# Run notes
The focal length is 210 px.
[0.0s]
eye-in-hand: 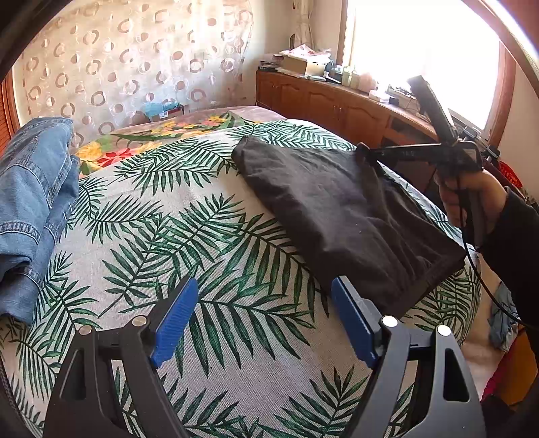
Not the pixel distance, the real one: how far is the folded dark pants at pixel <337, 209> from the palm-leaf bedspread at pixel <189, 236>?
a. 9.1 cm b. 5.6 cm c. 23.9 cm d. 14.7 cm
d.
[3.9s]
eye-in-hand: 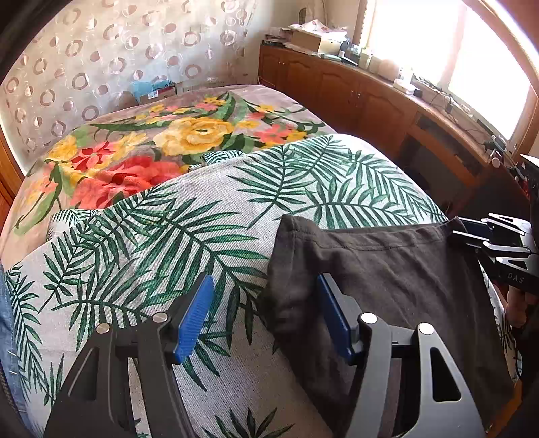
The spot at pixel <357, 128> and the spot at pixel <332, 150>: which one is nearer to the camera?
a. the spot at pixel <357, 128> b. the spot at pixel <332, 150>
b.
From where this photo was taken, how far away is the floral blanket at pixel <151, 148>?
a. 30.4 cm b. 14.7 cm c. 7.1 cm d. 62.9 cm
d.
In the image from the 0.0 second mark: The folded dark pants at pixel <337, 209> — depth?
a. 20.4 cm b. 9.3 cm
a.
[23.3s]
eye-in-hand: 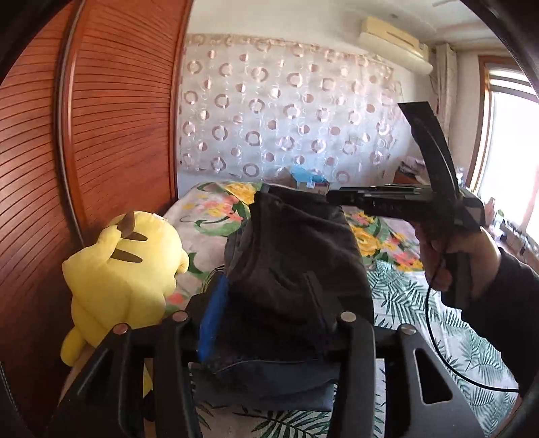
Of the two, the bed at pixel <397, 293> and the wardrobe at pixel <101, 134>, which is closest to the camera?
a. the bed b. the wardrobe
a.
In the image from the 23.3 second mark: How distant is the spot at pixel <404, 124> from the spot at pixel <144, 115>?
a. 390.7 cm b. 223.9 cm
b.
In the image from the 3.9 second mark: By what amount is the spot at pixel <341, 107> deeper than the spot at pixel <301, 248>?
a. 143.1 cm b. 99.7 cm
b.
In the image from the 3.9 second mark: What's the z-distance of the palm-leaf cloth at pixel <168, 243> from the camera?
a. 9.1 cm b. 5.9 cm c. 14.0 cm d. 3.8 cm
c.
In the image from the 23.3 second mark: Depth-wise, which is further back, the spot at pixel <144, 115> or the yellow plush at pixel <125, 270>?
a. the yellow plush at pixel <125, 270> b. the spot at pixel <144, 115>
b.
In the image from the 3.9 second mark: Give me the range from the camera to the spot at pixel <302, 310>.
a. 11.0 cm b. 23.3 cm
a.
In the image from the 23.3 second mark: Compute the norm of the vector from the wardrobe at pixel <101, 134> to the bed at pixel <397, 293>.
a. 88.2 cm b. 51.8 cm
a.
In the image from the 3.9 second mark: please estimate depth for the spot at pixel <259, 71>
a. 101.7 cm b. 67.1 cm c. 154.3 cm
c.
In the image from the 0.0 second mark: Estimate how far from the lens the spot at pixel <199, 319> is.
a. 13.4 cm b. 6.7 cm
a.
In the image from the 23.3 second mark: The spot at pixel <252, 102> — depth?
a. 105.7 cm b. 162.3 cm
b.
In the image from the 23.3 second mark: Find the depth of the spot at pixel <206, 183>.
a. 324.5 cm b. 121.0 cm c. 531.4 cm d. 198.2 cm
b.
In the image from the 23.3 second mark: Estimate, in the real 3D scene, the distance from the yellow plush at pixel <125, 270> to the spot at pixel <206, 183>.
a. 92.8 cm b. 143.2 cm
a.
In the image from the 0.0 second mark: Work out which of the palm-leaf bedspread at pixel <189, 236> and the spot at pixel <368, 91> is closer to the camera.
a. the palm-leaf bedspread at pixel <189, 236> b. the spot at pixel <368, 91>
a.
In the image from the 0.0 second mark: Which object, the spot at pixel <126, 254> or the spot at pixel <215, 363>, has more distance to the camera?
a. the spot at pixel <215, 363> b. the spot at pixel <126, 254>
b.
